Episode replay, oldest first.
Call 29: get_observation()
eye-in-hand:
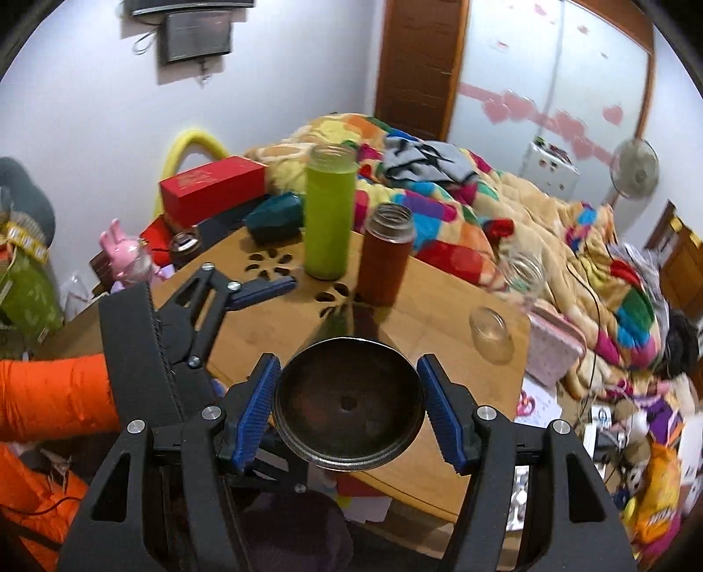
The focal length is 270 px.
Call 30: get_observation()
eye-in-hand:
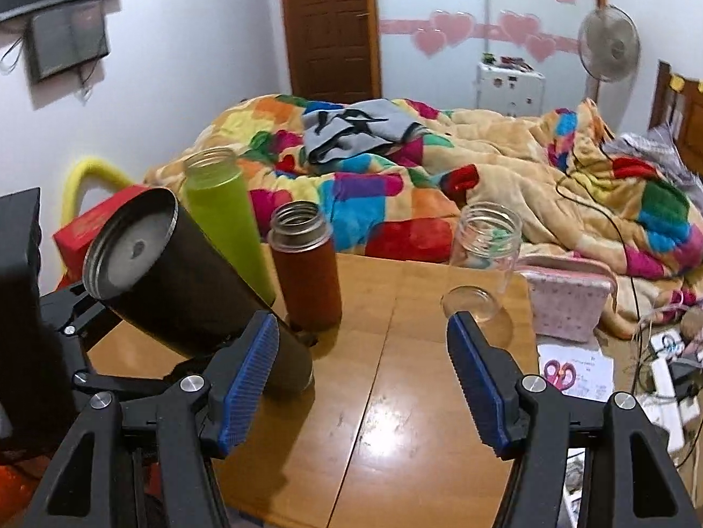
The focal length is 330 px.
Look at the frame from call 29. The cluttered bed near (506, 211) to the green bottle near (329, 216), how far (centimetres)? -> 64.6
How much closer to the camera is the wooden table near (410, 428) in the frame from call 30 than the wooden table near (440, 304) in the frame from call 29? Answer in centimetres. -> 13.4
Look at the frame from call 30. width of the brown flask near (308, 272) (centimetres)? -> 5.8
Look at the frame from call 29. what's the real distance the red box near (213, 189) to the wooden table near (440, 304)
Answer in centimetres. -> 57.4
